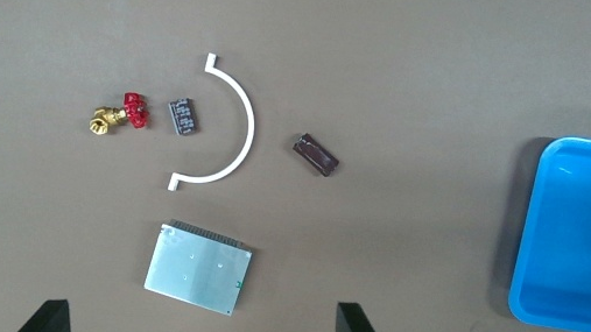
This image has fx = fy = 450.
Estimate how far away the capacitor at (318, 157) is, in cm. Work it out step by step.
Physical size ≈ 6.5 cm
Opposite edges: (297, 139), (333, 170)
Size in the image = √((333 − 297)² + (170 − 139)²) = 48 px
Distance = focal length × physical size / size in the image = 450 × 6.5 / 48 = 60.9 cm
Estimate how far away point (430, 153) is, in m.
0.632
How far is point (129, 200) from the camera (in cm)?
66.1
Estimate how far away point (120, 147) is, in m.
0.653
